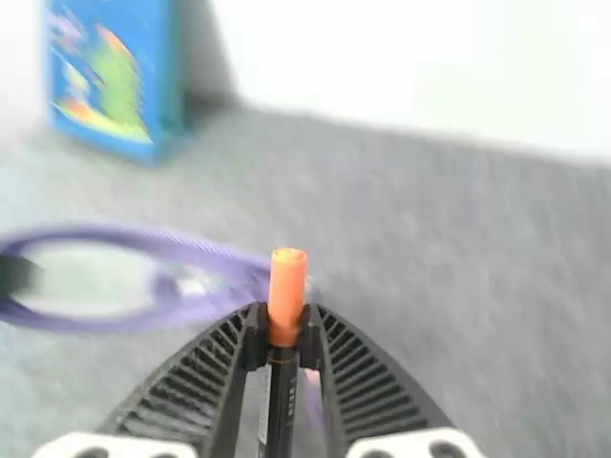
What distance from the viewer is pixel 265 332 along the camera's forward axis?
126 mm

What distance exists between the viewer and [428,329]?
0.328 m

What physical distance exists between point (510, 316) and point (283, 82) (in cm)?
37.0

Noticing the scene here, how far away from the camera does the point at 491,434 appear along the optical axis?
27.5 centimetres

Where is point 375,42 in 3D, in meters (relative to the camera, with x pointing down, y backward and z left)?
(-0.192, -0.441, -0.062)

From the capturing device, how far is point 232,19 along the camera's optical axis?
49.8 cm

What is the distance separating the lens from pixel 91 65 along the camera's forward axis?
512 mm

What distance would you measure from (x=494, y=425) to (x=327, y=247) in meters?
0.190

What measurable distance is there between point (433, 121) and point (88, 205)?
394mm

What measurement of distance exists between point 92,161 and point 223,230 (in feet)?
0.764

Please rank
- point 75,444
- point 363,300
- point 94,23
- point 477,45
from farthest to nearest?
point 94,23 → point 477,45 → point 363,300 → point 75,444

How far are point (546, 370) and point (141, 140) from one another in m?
0.467

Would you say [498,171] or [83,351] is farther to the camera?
[498,171]

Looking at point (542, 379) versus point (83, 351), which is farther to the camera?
point (83, 351)

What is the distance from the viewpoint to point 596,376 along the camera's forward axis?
0.288 meters

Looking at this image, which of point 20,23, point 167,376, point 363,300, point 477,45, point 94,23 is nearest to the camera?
point 167,376

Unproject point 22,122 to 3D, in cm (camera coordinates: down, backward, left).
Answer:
(-23.0, -92.0, 62.3)

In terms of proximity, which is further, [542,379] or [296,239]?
[296,239]

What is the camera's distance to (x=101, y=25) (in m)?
0.488

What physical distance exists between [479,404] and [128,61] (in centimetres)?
48.6

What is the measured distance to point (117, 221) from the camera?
18.02 inches

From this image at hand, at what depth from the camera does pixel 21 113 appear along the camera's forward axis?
35.15 inches

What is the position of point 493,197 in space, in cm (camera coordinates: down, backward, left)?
(-3.1, -40.5, -16.7)
